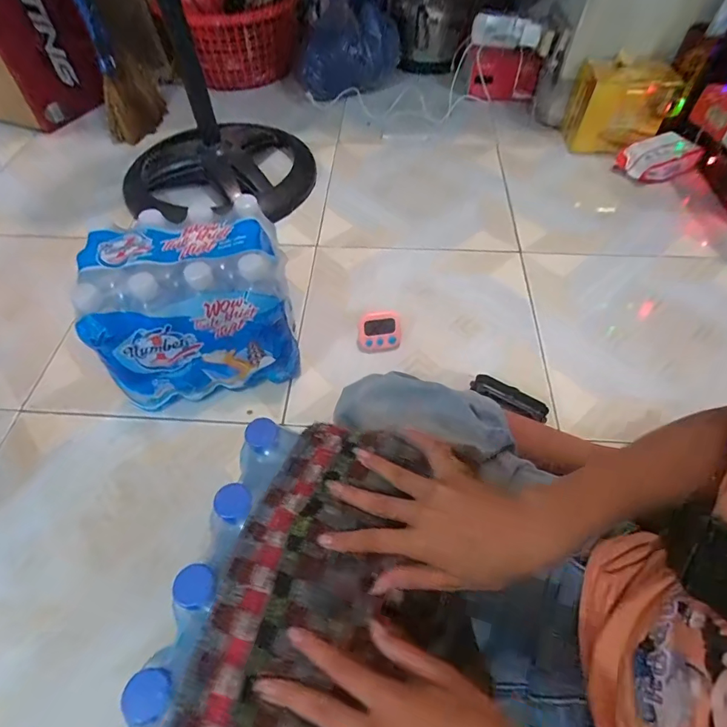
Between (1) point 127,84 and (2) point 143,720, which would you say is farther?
(1) point 127,84

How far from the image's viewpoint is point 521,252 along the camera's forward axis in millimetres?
842

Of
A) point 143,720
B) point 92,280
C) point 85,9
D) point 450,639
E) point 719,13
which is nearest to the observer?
point 143,720

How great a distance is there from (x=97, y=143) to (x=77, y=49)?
0.216 metres

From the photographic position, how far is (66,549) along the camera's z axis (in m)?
0.541

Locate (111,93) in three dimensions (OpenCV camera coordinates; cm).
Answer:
(-63.1, -67.6, 109.5)

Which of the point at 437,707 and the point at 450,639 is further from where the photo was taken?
the point at 450,639

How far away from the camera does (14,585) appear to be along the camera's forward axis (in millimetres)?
521

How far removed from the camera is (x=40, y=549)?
54.2 centimetres

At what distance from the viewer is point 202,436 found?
0.623 m

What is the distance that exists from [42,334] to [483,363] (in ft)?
2.345

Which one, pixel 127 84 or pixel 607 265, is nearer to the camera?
pixel 607 265

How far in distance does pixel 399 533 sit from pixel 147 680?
18.6 cm

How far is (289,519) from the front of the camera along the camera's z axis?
13.18 inches

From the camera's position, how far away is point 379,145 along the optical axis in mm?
1058

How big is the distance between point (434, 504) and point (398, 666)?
0.100 metres

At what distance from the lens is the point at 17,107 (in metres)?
1.104

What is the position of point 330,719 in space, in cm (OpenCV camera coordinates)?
(-1.9, 20.8, 25.5)

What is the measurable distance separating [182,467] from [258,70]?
117.6cm

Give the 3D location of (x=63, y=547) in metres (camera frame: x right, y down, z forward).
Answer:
(-0.373, 0.228, 0.542)

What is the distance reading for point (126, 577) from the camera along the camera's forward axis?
0.521 meters

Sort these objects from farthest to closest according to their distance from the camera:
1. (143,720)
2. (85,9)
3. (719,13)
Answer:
(85,9) > (719,13) > (143,720)

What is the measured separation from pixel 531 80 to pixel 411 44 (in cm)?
33.8
